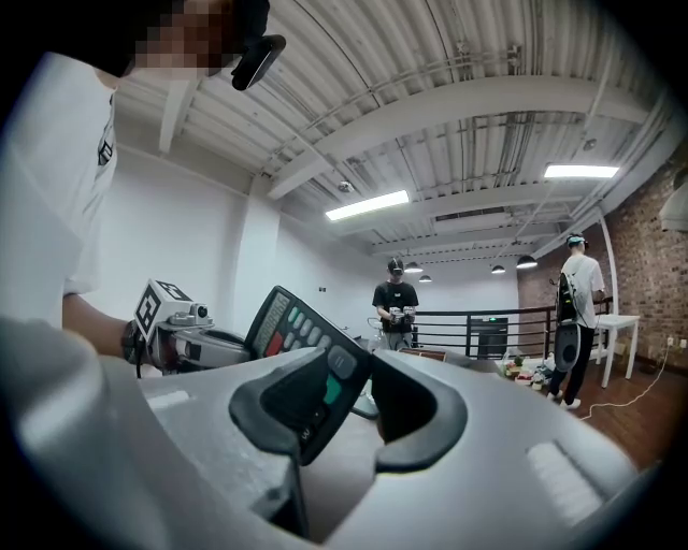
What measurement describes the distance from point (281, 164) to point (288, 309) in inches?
101.89

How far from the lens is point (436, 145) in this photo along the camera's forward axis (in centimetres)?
155.6

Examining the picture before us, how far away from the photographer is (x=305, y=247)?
3.132 meters

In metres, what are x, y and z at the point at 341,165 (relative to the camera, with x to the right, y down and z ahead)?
(-0.095, -1.467, 2.039)

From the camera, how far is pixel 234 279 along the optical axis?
1.820 meters

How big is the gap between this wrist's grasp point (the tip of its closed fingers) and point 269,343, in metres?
0.101

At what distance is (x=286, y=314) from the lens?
0.534 ft

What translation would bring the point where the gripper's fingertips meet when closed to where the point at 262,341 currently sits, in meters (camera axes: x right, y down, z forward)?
(-0.090, 0.027, 0.058)

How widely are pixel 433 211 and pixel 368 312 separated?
329.1 cm

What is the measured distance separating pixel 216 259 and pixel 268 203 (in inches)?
43.34

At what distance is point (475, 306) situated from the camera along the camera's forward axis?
15.774 ft

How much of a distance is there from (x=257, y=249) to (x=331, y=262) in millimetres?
1862

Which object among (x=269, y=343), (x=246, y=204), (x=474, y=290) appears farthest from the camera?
(x=474, y=290)

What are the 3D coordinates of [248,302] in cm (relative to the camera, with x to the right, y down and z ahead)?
(-130.0, 41.3, 191.9)

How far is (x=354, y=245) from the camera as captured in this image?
4.458m

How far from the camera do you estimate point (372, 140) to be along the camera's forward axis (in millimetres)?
1290

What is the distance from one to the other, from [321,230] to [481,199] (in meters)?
3.109

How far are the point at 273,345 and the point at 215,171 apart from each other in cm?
273.0

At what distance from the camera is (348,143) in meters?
1.350

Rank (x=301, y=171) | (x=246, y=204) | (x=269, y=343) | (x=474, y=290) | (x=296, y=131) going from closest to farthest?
(x=269, y=343), (x=296, y=131), (x=301, y=171), (x=246, y=204), (x=474, y=290)

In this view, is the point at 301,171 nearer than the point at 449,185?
Yes

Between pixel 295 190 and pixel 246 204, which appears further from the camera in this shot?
pixel 295 190

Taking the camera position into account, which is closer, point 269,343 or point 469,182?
point 269,343

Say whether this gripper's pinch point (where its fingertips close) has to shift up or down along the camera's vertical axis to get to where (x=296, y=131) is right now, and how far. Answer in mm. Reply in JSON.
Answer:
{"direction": "up", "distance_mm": 1435}

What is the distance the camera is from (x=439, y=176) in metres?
2.097

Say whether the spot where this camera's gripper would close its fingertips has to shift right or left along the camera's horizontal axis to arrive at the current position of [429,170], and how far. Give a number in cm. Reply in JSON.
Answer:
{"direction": "right", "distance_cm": 118.6}

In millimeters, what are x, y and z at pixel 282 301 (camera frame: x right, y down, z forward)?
(-73, 34, 171)
